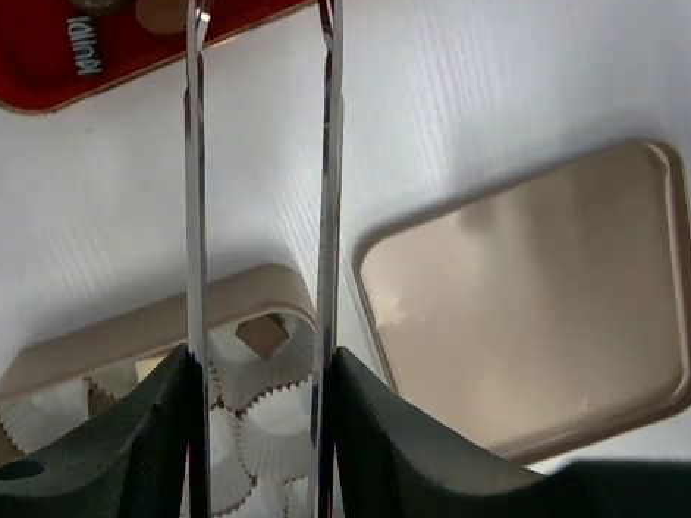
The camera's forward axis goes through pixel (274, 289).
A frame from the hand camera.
Q1. where's the paper cup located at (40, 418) relative to the fingertips? xyz in inches, axes x right, y down, z forward
A1. (-5.2, 2.2, 7.1)

